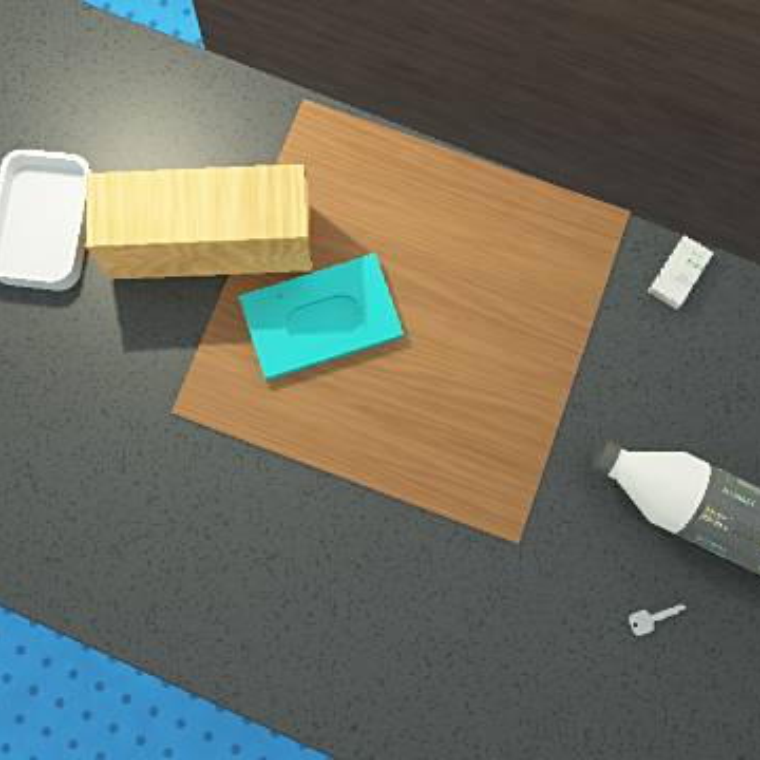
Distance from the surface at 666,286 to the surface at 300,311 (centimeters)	33.8
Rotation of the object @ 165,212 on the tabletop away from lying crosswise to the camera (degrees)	3
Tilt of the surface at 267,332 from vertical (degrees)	90
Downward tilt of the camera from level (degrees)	78
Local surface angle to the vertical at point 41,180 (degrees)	90
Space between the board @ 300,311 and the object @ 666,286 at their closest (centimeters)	23.4
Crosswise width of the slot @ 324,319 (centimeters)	3.8
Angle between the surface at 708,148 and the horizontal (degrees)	90
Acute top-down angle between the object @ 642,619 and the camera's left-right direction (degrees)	19
